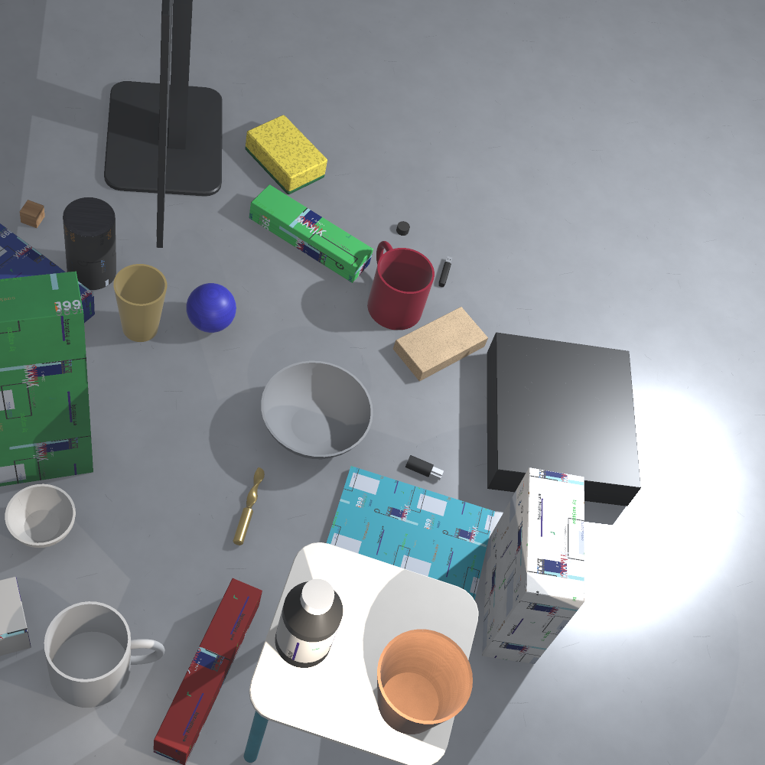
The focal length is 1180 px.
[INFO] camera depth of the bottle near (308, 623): 1.09 m
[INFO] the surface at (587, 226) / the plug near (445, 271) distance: 0.27 m
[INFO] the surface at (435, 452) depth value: 1.57 m
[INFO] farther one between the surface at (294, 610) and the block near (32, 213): the block near (32, 213)
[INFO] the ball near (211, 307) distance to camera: 1.56 m
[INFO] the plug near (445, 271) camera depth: 1.73 m
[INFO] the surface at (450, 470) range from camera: 1.56 m
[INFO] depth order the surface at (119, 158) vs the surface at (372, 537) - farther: the surface at (119, 158)
